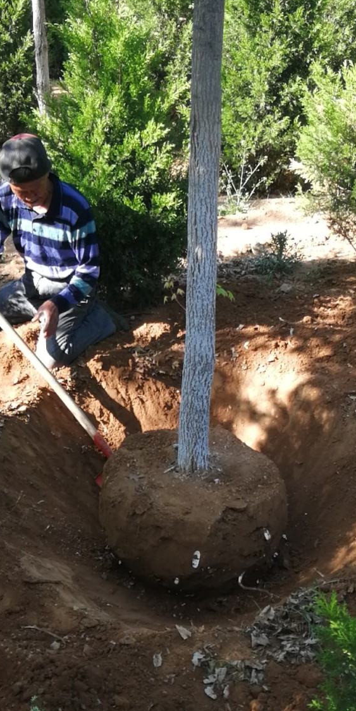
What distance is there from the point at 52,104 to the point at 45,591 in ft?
13.7

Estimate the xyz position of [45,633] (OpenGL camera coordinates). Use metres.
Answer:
(-0.60, -1.25, -3.09)

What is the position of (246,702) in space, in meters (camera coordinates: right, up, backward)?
(0.28, -1.43, -2.83)

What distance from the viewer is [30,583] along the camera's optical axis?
3.39 m

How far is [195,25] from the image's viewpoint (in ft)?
10.1

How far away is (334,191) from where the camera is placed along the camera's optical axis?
6.65 m

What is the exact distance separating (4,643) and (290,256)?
462cm

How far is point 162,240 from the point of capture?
5.65m

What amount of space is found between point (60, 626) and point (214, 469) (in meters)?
1.32

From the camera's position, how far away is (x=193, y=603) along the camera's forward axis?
13.0ft

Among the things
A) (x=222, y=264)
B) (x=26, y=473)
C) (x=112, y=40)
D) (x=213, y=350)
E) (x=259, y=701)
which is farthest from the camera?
(x=222, y=264)

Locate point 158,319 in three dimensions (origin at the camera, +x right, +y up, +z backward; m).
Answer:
(-0.16, 0.29, -5.82)

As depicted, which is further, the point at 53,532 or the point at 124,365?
the point at 124,365

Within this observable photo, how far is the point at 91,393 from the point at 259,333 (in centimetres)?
141

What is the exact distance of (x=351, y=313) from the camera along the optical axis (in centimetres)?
569

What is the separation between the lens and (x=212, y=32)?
3082 millimetres

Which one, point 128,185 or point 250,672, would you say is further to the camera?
point 128,185

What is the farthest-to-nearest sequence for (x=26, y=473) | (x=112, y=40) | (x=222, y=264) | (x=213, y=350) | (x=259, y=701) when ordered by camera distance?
(x=222, y=264) > (x=112, y=40) > (x=26, y=473) > (x=213, y=350) > (x=259, y=701)

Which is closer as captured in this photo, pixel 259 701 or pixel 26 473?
pixel 259 701

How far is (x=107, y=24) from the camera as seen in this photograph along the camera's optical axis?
17.8 feet

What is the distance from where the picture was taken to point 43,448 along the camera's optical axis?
4735mm

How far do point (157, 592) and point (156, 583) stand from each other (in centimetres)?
8

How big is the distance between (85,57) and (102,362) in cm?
235
